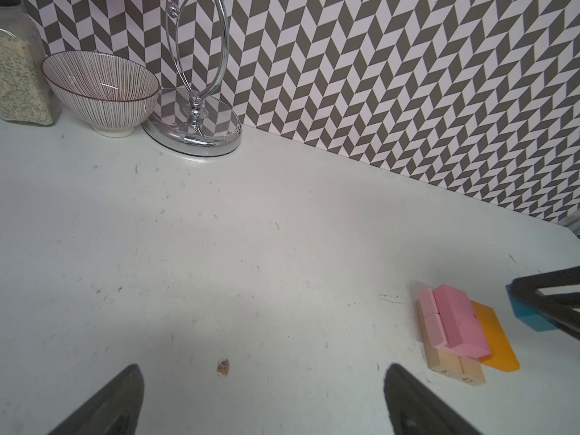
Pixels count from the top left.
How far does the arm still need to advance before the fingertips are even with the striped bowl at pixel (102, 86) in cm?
31.2 cm.
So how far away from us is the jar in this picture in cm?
23.9 cm.
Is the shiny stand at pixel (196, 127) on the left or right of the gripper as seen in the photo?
Left.
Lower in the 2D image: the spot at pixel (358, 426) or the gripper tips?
The spot at pixel (358, 426).
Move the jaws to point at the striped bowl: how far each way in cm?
Left by 20.2 cm; up by 11.0 cm.
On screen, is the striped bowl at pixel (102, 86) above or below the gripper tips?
Above.
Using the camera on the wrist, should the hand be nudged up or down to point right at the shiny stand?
Up.
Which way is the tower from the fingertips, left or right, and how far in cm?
Right by 18.4 cm.
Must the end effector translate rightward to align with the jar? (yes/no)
No.
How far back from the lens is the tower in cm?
23.0 cm.
